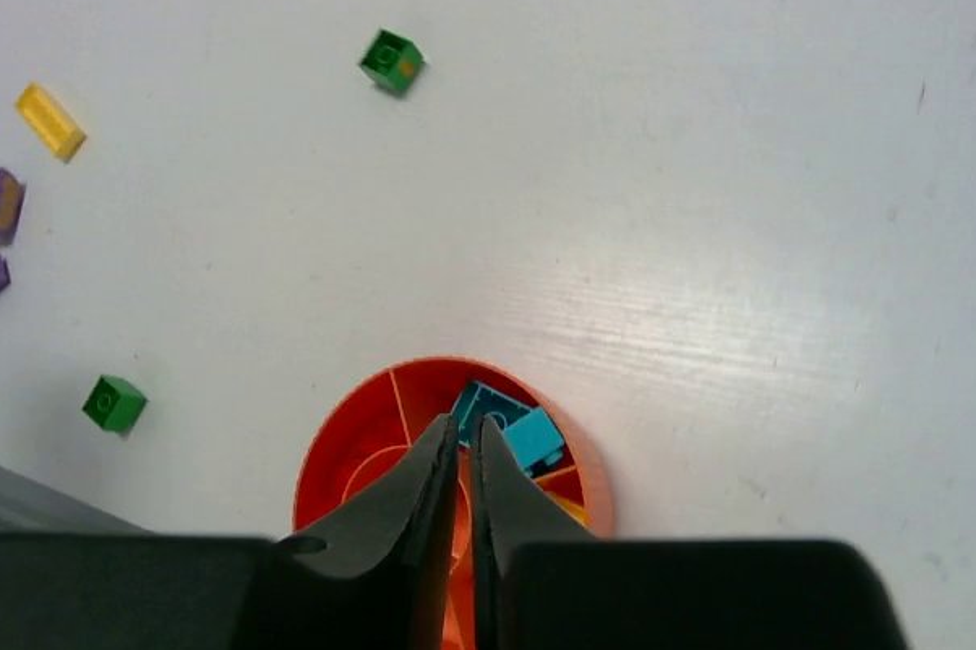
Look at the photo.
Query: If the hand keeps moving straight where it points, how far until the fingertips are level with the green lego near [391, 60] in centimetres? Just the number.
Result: 36.1
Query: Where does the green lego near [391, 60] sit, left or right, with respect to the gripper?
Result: left
